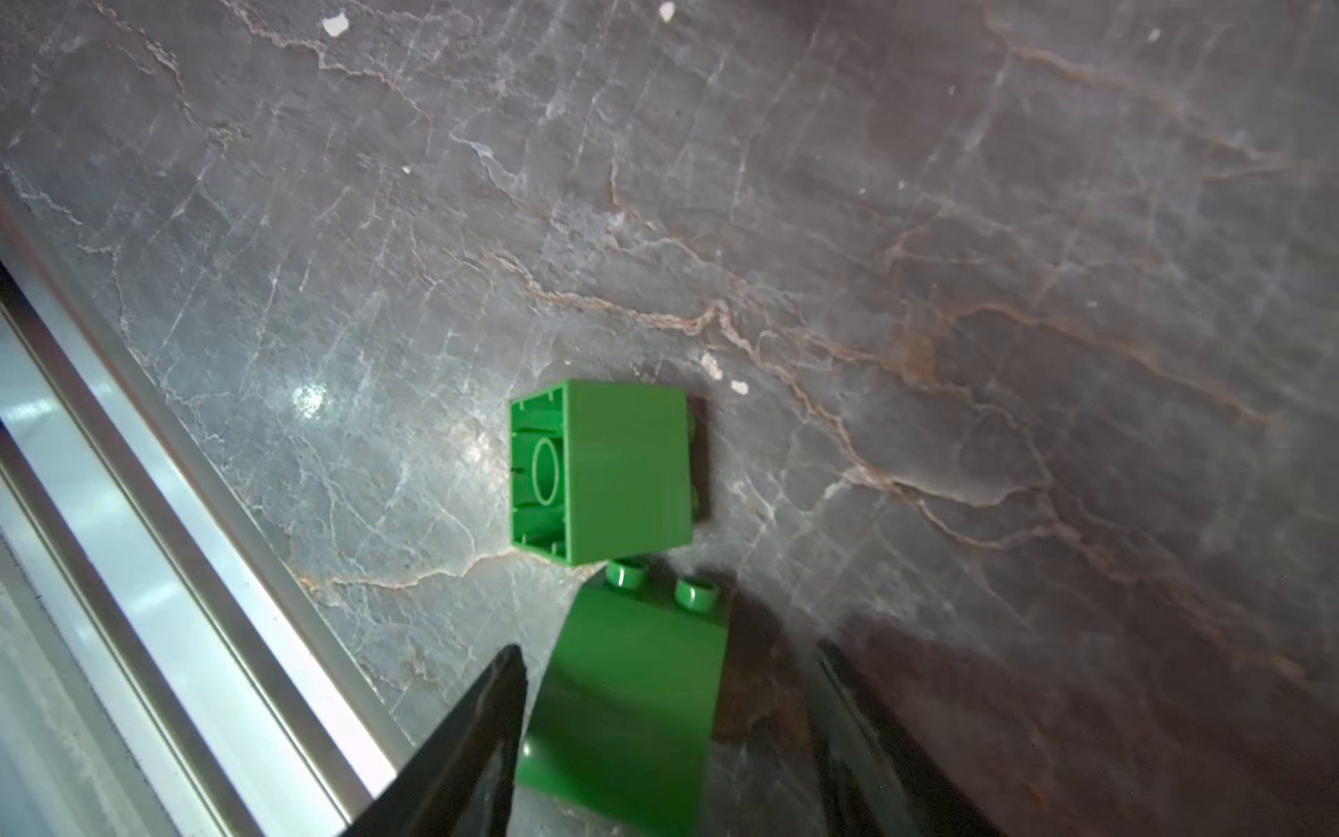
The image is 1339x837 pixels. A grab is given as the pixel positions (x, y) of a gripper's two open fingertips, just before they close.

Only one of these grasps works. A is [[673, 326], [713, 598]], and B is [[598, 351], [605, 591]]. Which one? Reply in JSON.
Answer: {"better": "B", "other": "blocked"}

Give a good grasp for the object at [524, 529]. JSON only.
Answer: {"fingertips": [[601, 344], [603, 598]]}

